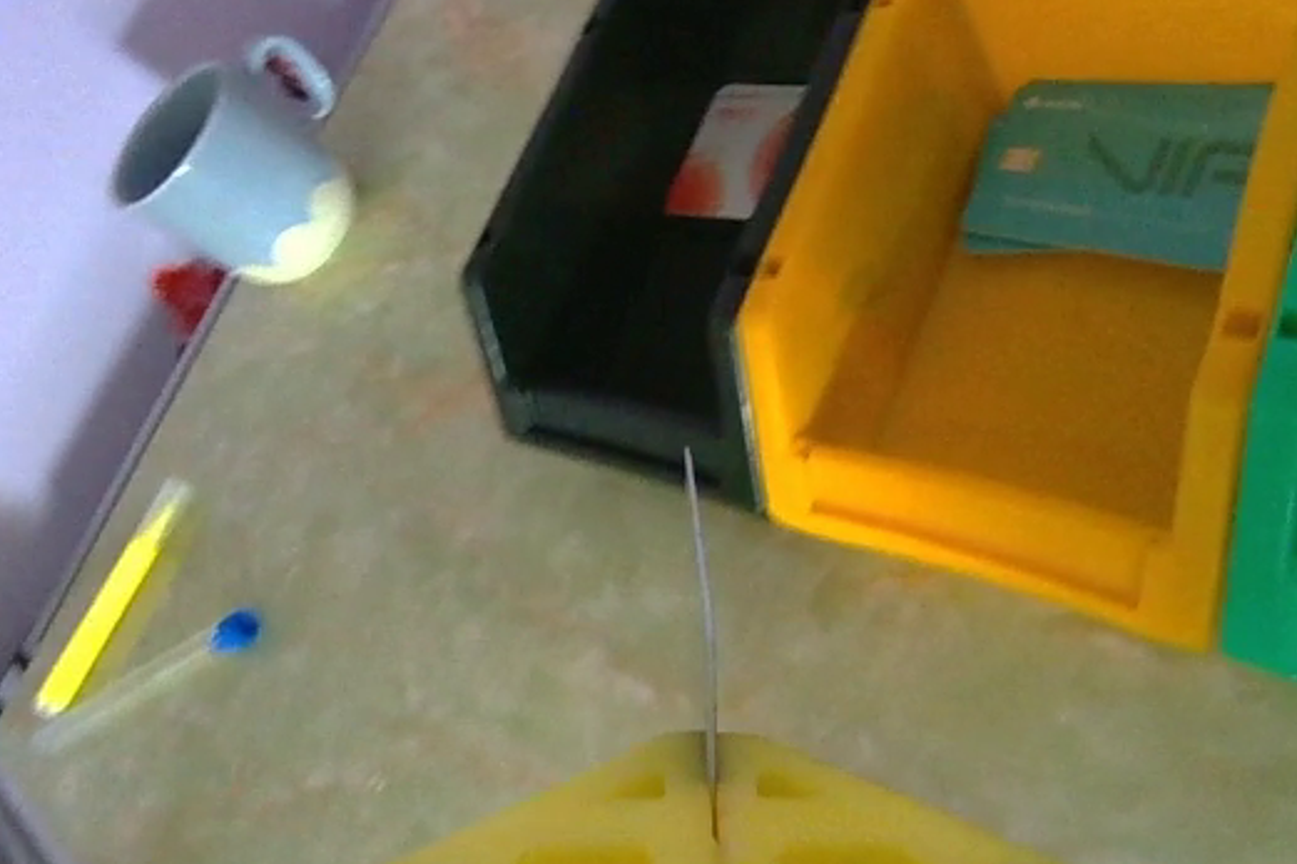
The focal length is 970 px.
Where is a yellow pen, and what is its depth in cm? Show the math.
Location: (60, 688)
Endpoints: (45, 715), (183, 484)
Size in the image = √((183 - 45)² + (715 - 484)²) = 269 px
Real size ≈ 13.2 cm
Depth = focal length · real size / size in the image = 970 · 13.2 / 269 = 47.6 cm
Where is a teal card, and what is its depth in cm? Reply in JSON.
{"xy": [1114, 168], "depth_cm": 29.1}
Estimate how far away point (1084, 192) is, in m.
0.292
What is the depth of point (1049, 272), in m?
0.297
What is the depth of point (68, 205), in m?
0.604
